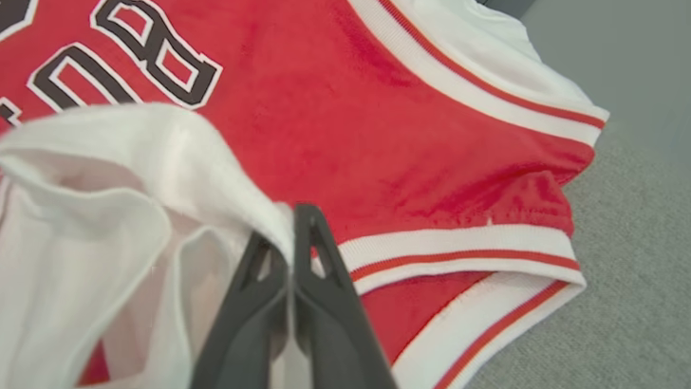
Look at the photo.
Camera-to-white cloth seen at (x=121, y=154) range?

About 97 mm.

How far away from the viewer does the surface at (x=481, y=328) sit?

The camera is 166 mm from the surface at (x=481, y=328).

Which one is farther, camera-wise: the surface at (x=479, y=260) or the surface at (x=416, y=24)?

The surface at (x=416, y=24) is the farther one.

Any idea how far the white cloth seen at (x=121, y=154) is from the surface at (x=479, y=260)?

The distance is about 119 mm.

